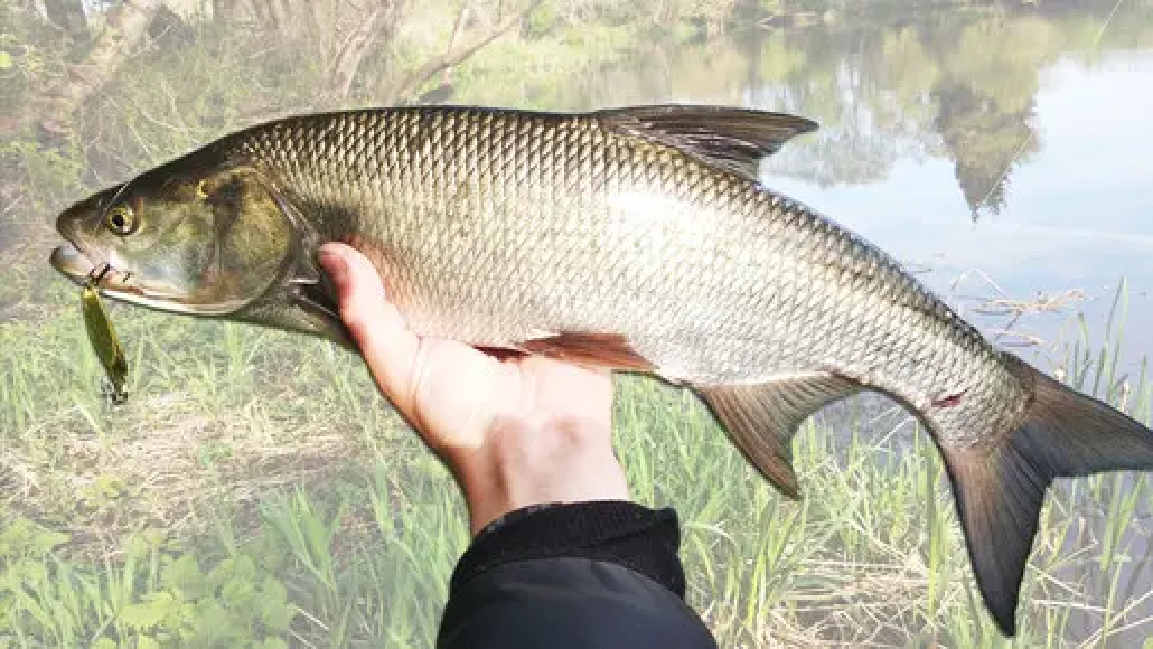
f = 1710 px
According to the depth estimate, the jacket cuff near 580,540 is 76.9 cm from the camera.
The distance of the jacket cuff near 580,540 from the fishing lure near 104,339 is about 26.1 cm.
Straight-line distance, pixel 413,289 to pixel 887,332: 23.9 cm.
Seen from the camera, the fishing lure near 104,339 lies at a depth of 84.2 cm.
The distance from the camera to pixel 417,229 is 85.4 cm.
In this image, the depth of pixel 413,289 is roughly 86.2 cm.
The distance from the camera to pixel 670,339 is 85.7 cm.
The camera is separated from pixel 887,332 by 85.7 cm.
